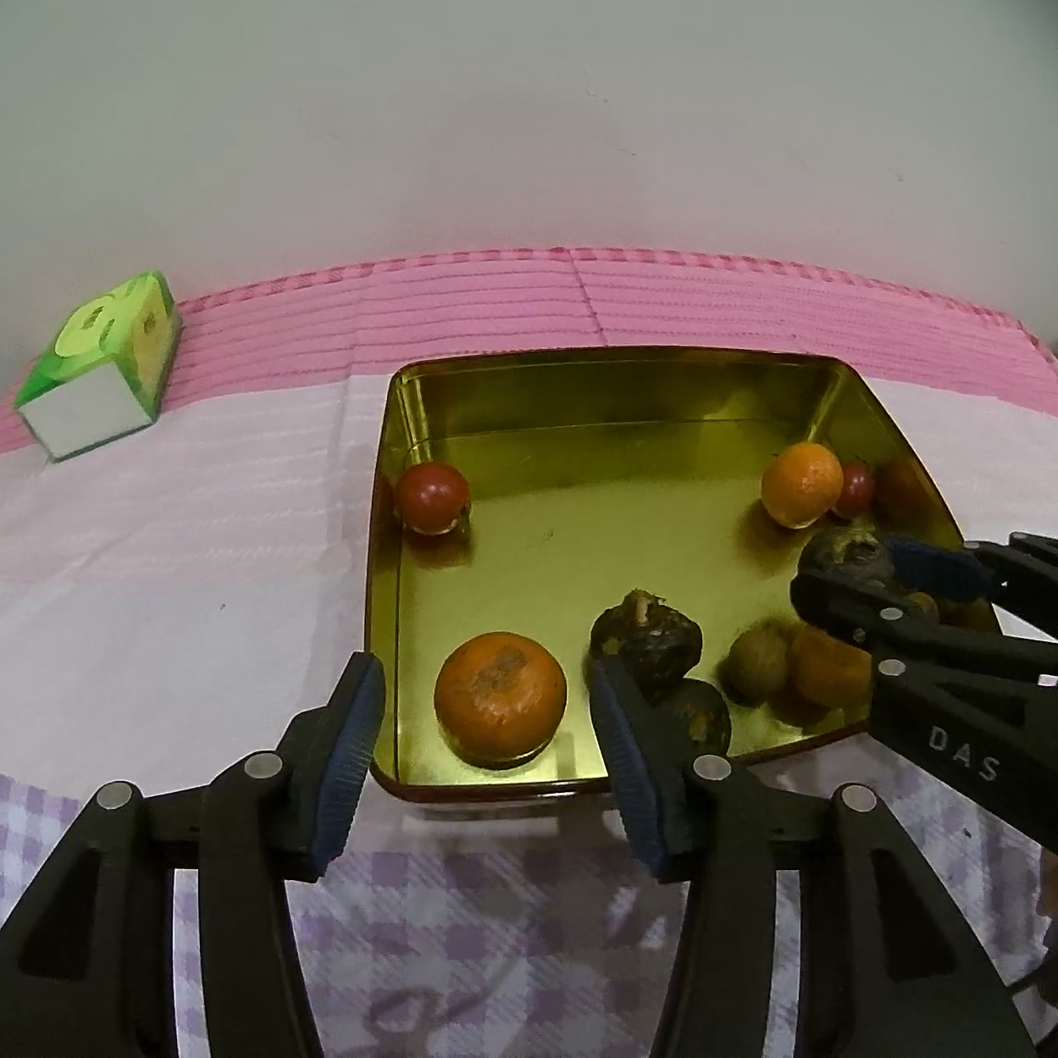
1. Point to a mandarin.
x=501, y=695
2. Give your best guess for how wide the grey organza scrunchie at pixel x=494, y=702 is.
Can't see any grey organza scrunchie.
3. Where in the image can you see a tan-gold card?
Tan-gold card not found.
